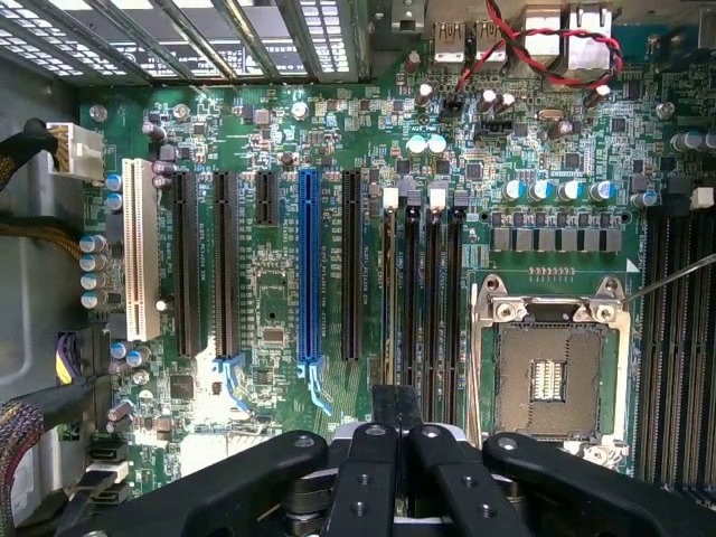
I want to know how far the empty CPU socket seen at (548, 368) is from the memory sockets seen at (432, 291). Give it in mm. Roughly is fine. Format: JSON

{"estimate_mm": 68}

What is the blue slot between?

The blue slot is between a short black slot and a long black slot.

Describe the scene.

A green computer motherboard sits inside a metal case, with many slots, capacitors and chips on it. A black gripper reaches in from the bottom of the view. Bundles of cables run along the left side, and a twisted red and black wire crosses the top.

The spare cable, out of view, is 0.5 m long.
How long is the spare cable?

0.5 m

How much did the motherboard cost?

The photo can't show what the motherboard cost.

